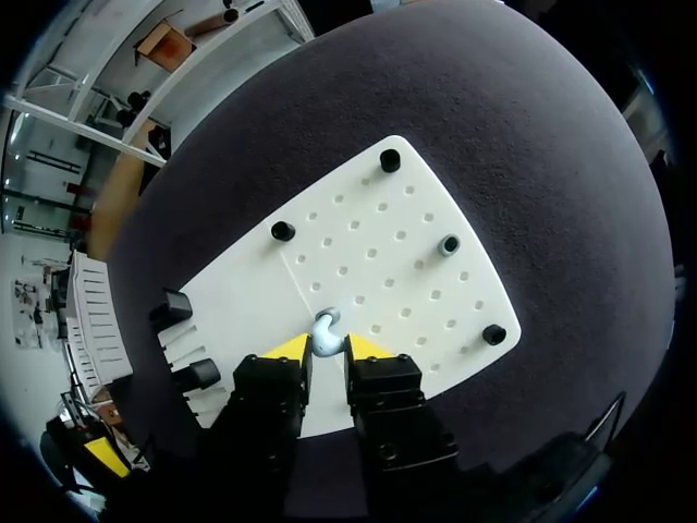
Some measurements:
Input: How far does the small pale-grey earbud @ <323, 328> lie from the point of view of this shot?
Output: about 11.0 cm
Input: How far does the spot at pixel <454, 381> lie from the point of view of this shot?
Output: about 11.3 cm
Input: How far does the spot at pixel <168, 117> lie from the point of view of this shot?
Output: about 114.3 cm
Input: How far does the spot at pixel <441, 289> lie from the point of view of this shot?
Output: about 12.2 cm
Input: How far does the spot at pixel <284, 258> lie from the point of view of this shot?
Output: about 15.1 cm
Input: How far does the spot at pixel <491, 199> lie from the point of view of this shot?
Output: about 12.3 cm
